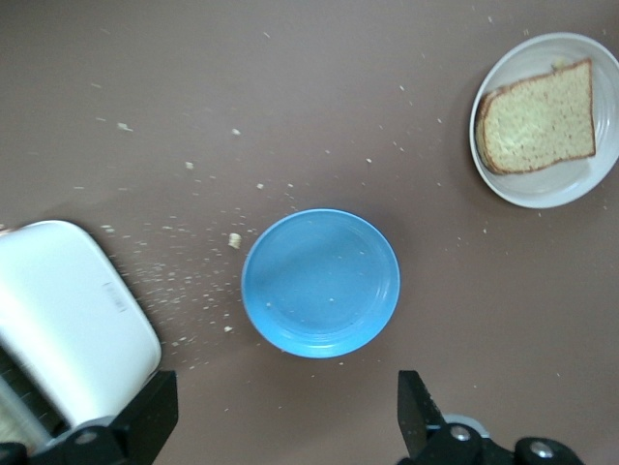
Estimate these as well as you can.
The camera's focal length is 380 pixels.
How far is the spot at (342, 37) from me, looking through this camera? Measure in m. 0.428 meters
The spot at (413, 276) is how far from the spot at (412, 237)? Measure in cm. 5.3 centimeters
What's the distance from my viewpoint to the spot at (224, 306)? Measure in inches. 19.4 inches
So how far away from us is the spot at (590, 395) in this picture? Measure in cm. 56.2 centimeters
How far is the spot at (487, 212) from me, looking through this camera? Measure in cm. 48.7 centimeters
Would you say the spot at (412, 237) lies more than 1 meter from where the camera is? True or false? False
